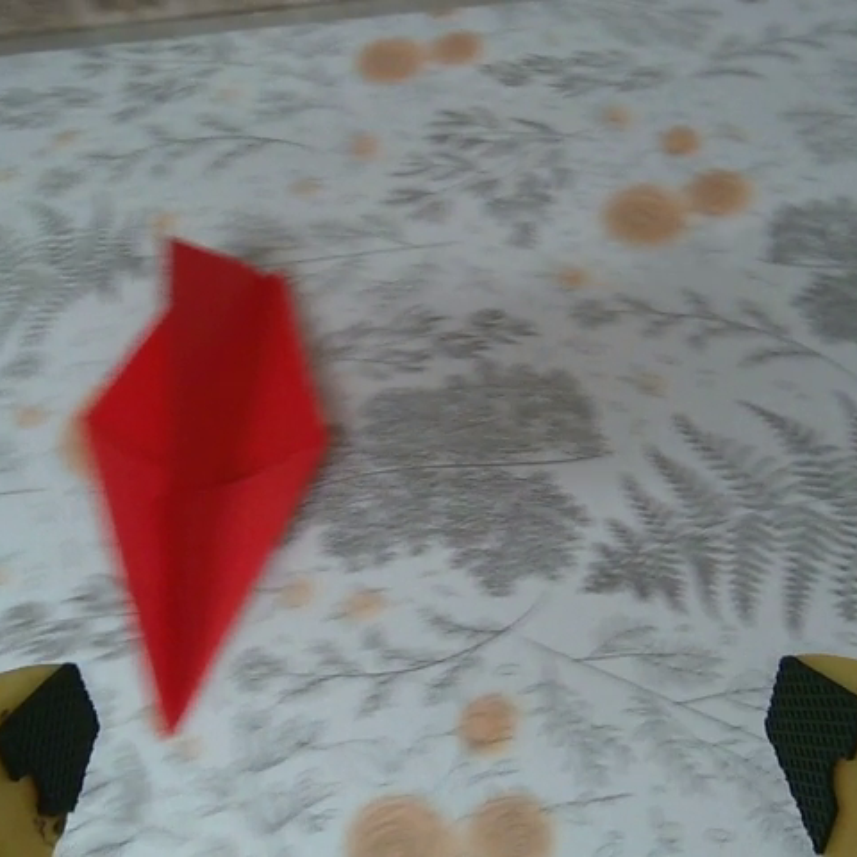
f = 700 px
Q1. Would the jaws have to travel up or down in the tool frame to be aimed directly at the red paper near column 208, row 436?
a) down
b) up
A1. a)

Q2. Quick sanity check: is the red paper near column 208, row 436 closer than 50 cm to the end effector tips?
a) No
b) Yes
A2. b)

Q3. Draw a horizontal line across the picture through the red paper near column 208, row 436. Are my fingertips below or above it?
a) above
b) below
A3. b)

